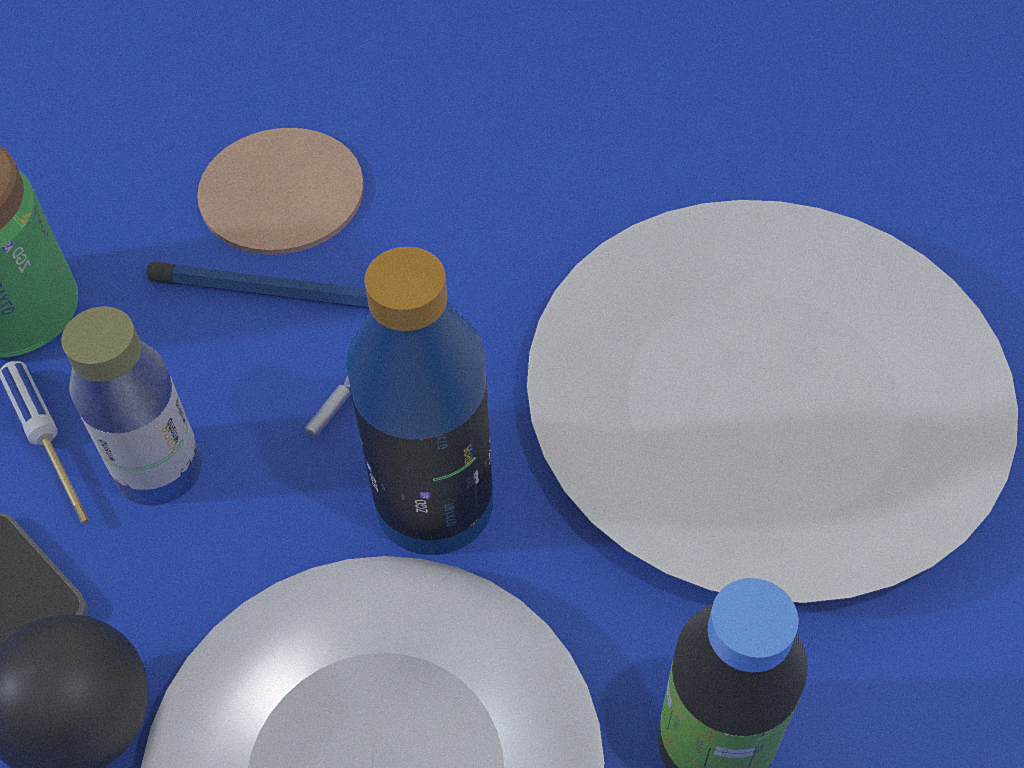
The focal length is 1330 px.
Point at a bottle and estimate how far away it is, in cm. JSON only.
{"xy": [734, 680], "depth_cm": 47.0}
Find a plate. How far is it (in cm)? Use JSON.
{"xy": [772, 399], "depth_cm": 65.8}
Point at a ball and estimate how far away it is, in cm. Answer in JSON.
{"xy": [69, 694], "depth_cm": 51.5}
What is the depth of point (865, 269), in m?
0.69
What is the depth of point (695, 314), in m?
0.69
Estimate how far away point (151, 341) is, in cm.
69.0
